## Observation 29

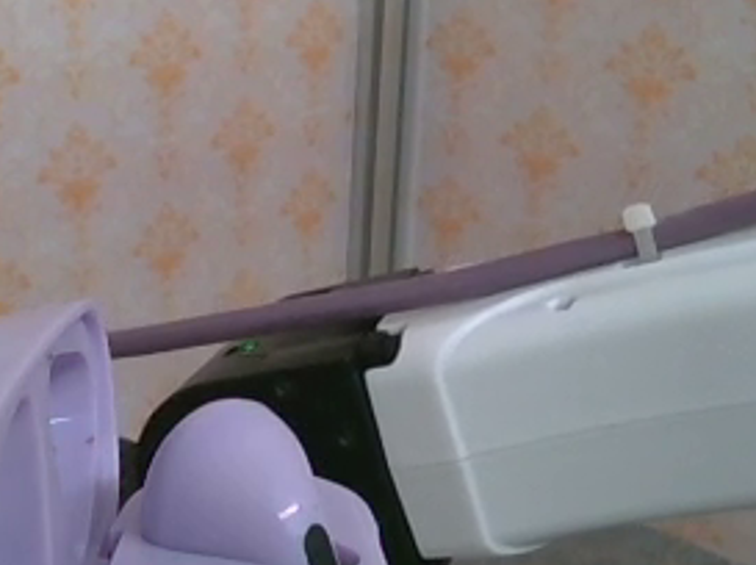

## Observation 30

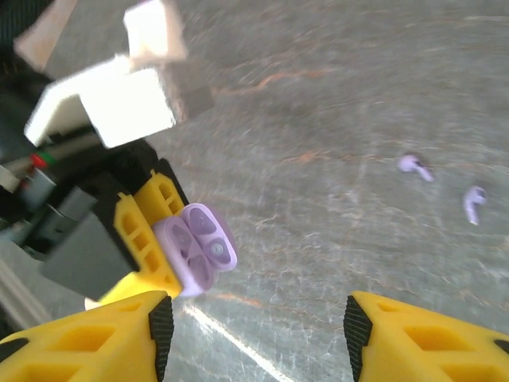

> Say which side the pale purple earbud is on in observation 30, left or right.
right
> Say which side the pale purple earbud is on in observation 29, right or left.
left
